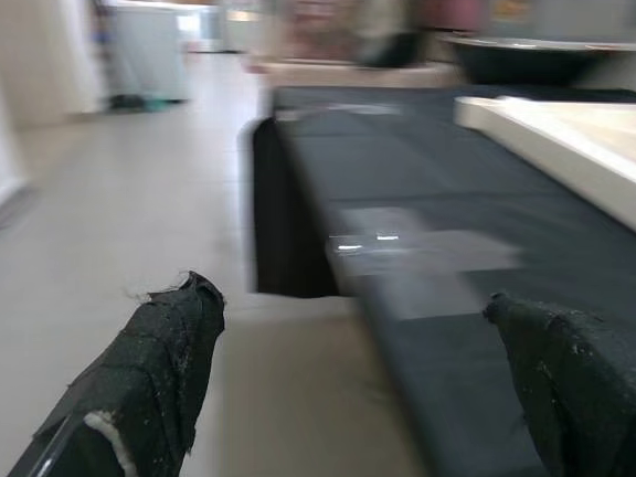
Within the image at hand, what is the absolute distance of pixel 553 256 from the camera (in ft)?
1.029

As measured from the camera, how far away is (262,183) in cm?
95.4

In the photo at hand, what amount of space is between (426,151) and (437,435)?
39.5 cm

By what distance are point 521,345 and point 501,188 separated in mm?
374

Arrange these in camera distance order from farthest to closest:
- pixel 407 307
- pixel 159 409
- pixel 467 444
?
pixel 407 307 > pixel 467 444 > pixel 159 409

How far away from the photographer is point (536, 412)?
8.3cm

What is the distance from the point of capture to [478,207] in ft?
1.269

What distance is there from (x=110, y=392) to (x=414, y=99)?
780 mm

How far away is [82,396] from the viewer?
6.3 centimetres

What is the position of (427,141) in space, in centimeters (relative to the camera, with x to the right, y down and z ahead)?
(13.8, -12.1, 55.7)

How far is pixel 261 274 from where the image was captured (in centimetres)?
111.3

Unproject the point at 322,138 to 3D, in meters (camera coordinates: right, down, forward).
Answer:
(0.007, -0.124, 0.556)

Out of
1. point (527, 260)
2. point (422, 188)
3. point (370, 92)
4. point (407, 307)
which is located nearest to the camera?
point (407, 307)

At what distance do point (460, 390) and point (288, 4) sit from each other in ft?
3.721

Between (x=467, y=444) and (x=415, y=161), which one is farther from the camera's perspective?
(x=415, y=161)

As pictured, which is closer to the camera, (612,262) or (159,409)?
(159,409)

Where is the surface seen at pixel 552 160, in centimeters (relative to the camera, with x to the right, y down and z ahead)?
(24.9, -8.3, 46.6)

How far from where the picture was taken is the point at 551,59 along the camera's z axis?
886 mm

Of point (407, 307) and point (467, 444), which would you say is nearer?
point (467, 444)

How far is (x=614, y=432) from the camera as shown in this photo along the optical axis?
64 mm

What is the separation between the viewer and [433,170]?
1.531 feet

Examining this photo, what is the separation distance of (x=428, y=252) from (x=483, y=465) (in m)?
0.166

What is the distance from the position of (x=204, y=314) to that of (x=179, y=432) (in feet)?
0.075
